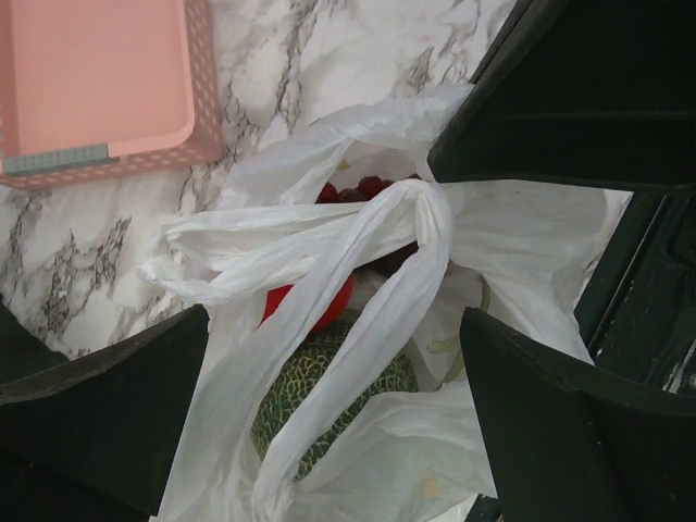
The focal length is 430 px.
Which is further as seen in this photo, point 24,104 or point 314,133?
point 24,104

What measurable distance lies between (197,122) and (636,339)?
38.0 cm

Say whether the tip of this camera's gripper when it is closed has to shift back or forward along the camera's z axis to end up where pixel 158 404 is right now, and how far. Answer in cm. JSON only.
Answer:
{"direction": "back", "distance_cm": 3.5}

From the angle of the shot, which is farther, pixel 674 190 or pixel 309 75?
pixel 309 75

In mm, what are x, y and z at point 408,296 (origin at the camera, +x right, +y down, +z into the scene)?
(18, 10, 137)

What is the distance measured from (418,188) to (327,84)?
27.2 centimetres

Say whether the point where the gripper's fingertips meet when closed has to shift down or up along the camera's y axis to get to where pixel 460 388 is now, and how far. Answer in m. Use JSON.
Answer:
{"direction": "down", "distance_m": 0.034}

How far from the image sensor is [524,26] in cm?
10.3

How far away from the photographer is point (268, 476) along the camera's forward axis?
14.7 centimetres

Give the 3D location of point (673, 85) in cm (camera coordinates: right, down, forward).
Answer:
(7.5, -4.2, 9.8)

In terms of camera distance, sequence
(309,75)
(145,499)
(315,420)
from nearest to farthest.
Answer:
(145,499), (315,420), (309,75)

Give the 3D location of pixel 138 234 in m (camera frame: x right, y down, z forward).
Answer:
(-0.190, -0.029, 0.380)

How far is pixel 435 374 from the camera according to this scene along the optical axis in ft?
0.822

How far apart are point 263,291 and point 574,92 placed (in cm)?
12.6

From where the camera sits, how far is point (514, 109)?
0.394 ft

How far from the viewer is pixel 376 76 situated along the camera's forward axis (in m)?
0.373

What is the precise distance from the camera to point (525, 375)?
3.88 inches

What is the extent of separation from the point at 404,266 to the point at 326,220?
38 millimetres

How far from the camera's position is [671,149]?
11.0cm

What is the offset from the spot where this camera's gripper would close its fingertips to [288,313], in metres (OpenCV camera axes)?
(-0.015, -0.002, 0.000)

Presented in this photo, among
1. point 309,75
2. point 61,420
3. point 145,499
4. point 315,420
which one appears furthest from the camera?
point 309,75

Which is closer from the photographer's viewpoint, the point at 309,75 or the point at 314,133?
the point at 314,133

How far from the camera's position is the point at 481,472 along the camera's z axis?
0.646ft

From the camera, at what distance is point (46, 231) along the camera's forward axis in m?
0.387

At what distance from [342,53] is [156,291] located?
268 mm

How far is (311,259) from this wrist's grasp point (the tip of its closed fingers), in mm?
25

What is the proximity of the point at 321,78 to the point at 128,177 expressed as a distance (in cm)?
19.6
